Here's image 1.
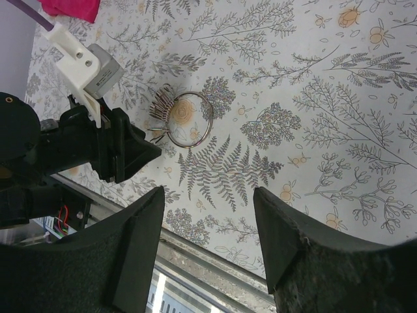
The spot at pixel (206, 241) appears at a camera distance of 35.8 centimetres.
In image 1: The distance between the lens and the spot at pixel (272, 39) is 31.8 centimetres.
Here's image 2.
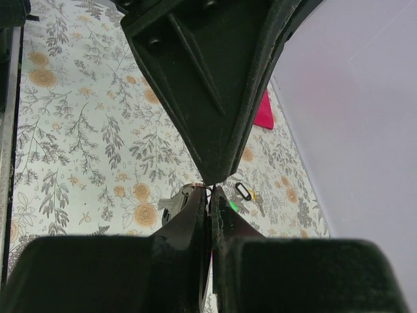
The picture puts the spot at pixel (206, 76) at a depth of 11.5 centimetres.
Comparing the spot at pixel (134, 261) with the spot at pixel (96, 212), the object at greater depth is the spot at pixel (96, 212).
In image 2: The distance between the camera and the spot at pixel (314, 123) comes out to 78.7 centimetres.
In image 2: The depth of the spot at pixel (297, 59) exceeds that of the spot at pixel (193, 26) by 73.0 centimetres.
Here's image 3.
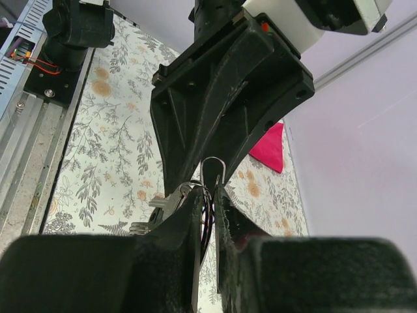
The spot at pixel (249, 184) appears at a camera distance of 70.0 centimetres.
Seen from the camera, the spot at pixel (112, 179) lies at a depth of 45.1 centimetres.
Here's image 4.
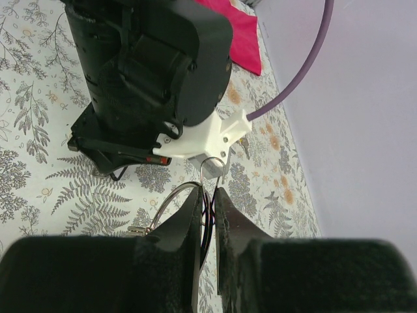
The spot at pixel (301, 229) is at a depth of 64.8 centimetres.
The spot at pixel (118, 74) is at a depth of 18.7 centimetres.
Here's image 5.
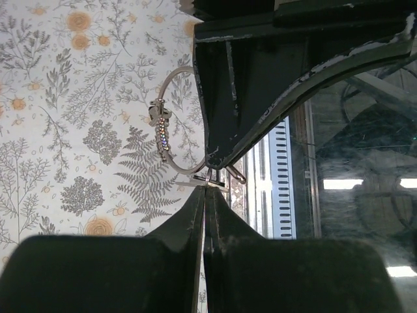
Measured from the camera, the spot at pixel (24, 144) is 38.5 centimetres away.
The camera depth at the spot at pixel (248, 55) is 13.4 centimetres.
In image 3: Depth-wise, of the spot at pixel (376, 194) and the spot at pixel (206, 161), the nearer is the spot at pixel (206, 161).
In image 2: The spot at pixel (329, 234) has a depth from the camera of 69.9 centimetres.
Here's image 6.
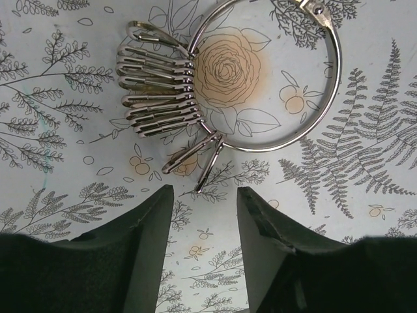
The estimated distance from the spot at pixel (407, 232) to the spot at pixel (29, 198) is 26.2 centimetres.
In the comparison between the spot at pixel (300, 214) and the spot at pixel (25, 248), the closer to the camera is the spot at pixel (25, 248).
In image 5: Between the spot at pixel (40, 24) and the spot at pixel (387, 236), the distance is 70.8 centimetres.
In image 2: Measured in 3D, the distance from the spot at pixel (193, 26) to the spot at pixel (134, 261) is 10.9 centimetres.
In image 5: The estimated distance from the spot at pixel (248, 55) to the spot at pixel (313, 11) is 4.4 centimetres.
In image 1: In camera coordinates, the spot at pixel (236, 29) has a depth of 34.3 centimetres.
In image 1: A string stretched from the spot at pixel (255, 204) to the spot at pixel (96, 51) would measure 20.6 centimetres.
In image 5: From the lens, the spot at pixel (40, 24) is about 42.6 centimetres away.
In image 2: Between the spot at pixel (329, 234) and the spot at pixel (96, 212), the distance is 60.6 centimetres.
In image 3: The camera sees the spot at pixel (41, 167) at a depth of 38.4 centimetres.
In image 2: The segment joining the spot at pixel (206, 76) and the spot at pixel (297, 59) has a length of 83.8 centimetres.
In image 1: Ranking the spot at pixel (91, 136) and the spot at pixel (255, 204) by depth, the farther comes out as the spot at pixel (91, 136).
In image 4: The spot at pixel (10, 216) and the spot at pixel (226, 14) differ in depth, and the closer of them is the spot at pixel (10, 216).
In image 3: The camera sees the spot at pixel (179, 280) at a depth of 4.9 centimetres.
